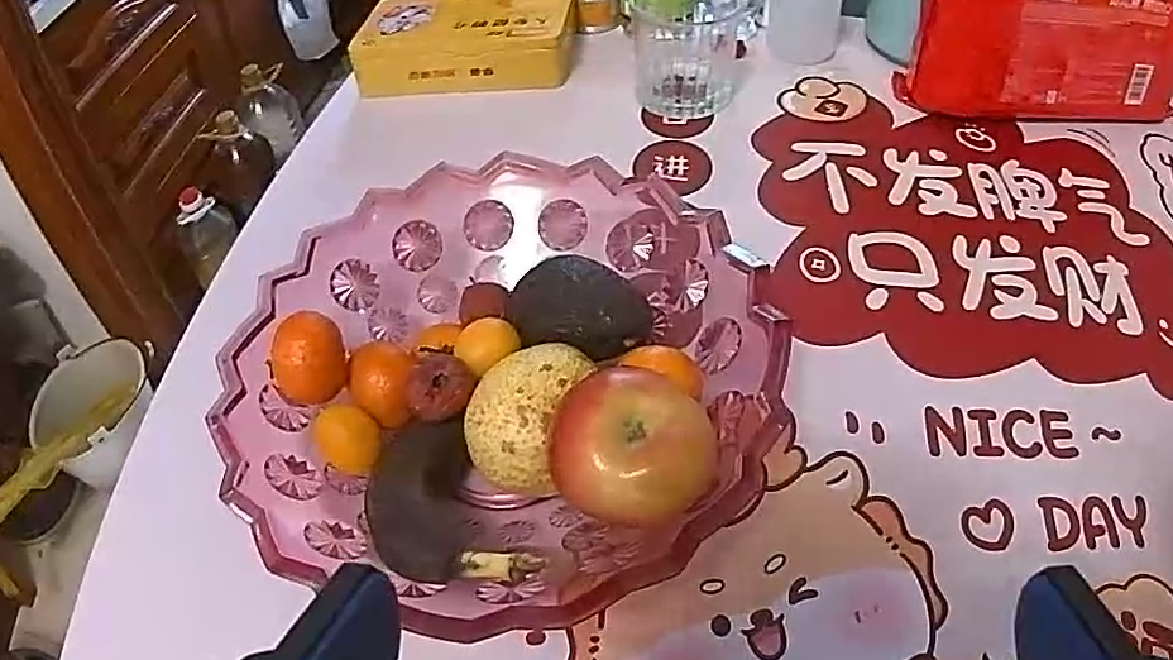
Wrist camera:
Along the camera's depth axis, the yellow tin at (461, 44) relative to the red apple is farther.
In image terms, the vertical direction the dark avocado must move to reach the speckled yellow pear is down.
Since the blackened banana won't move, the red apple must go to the left in the image to meet it.
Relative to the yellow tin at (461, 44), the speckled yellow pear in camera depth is closer.
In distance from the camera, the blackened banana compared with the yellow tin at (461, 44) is closer.
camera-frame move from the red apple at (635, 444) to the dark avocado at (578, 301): 3.3 centimeters left, 6.0 centimeters up and 7.6 centimeters forward
